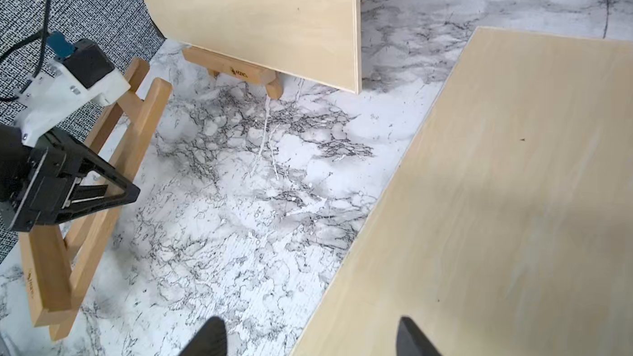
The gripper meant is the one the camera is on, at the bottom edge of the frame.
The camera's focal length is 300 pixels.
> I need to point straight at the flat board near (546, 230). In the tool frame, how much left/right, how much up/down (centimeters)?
18.1 right, 6.0 down
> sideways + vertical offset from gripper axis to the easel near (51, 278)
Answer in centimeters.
25.3 left, 13.6 down
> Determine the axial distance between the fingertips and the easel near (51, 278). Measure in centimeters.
15.3
